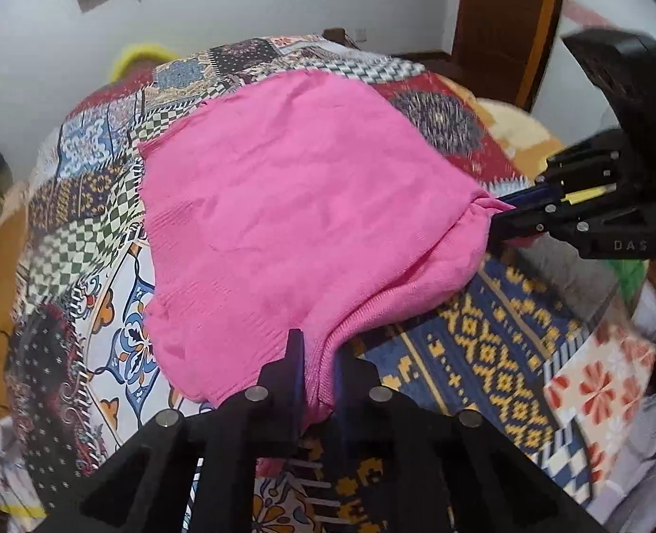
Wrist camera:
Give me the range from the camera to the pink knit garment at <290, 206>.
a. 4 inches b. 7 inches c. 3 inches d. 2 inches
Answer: b.
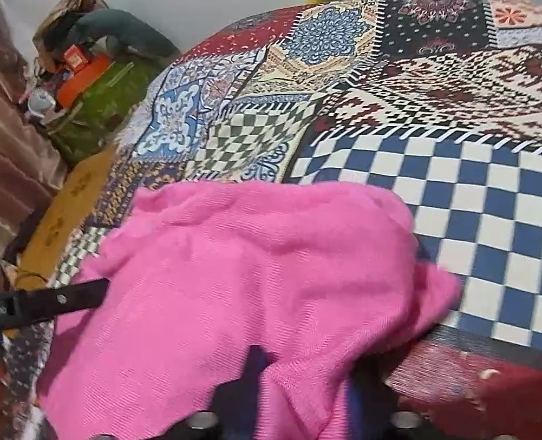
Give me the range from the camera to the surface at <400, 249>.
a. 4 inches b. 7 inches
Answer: a.
